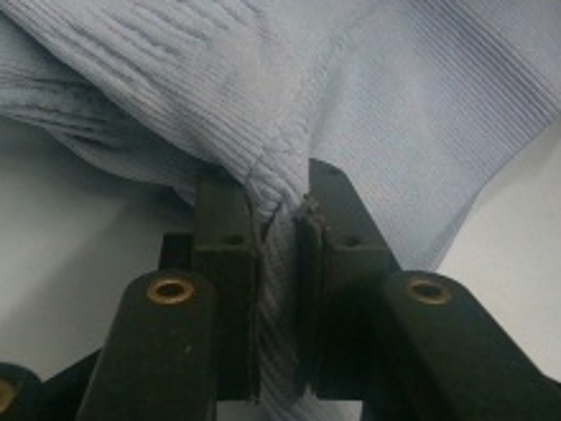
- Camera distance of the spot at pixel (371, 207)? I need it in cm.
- 13.2 cm
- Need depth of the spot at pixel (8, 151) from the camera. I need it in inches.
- 5.1 in
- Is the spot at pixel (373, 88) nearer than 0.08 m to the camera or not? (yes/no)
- No
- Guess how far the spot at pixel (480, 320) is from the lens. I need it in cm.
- 6.9 cm
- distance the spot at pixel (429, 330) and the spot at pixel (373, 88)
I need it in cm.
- 8.9 cm
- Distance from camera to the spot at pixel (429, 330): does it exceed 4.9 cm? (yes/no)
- Yes
